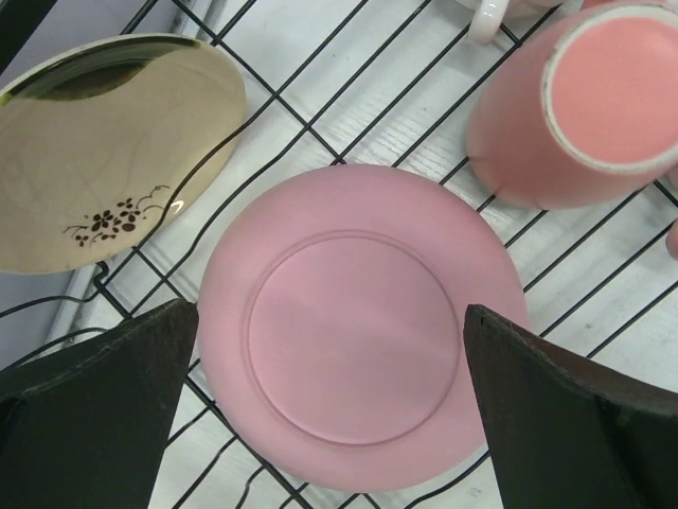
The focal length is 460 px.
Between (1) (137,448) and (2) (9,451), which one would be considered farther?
(1) (137,448)

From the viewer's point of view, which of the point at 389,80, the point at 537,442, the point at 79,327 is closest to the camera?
the point at 537,442

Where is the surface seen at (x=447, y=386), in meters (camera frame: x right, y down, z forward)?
(0.058, 0.071, 0.244)

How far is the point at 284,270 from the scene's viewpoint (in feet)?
0.82

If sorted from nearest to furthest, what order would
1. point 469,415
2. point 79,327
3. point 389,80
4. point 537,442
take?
point 537,442 → point 469,415 → point 389,80 → point 79,327

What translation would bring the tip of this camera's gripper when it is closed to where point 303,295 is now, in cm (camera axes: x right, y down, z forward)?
(-1.5, 0.3, 10.0)

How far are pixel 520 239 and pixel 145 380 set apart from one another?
230mm

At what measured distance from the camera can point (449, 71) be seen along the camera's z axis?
0.892 feet

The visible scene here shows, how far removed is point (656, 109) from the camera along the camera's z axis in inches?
5.91

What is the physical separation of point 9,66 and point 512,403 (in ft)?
0.65

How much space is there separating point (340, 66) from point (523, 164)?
144 mm

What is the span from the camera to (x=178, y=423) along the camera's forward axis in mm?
311

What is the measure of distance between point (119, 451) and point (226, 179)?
0.715 ft

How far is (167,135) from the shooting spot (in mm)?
254

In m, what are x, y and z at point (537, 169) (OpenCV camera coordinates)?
(0.078, -0.033, 0.179)

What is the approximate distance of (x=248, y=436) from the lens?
0.27 metres

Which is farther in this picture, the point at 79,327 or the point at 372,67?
the point at 79,327

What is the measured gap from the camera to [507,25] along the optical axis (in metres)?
0.26

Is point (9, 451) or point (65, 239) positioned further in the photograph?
point (65, 239)

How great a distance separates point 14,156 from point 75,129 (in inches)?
1.11

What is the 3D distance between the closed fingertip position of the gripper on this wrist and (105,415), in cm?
7.2

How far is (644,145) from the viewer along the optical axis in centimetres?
15.2

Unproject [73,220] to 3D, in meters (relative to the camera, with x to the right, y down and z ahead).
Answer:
(-0.145, -0.019, 0.251)

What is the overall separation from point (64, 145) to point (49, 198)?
3.2 cm

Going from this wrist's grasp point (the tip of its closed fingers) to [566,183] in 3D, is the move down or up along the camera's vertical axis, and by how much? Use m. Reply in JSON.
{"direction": "up", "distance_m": 0.046}

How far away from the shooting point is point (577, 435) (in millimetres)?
76

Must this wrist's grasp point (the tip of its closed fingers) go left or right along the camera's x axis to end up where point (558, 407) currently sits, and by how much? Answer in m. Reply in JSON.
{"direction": "right", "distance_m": 0.044}
